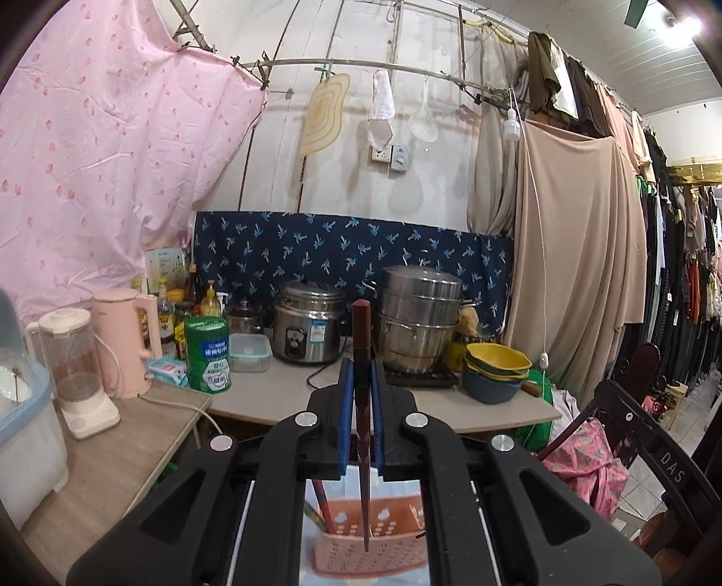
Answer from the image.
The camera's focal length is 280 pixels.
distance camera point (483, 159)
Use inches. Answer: 44.7
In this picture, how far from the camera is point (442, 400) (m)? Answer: 0.787
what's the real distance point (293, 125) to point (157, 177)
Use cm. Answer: 67.7
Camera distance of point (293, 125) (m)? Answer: 1.111
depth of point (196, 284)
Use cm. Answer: 99.4
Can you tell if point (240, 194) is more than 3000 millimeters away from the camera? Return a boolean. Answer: False
